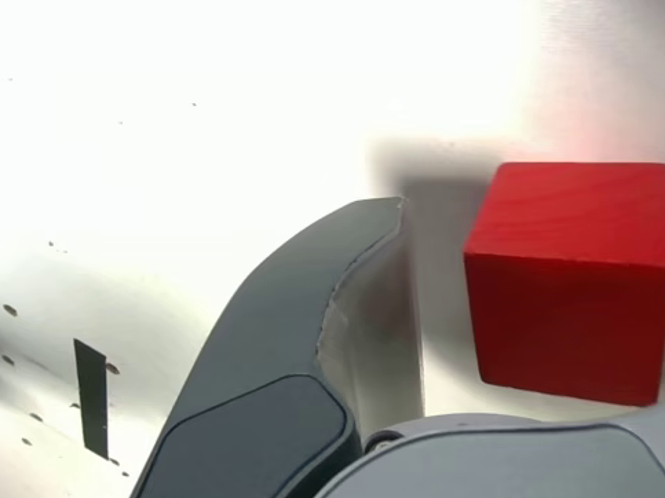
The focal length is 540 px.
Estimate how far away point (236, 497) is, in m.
0.06
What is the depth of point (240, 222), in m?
0.18
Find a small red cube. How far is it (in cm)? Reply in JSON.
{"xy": [573, 279], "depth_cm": 10.3}
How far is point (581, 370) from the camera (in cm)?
11.4
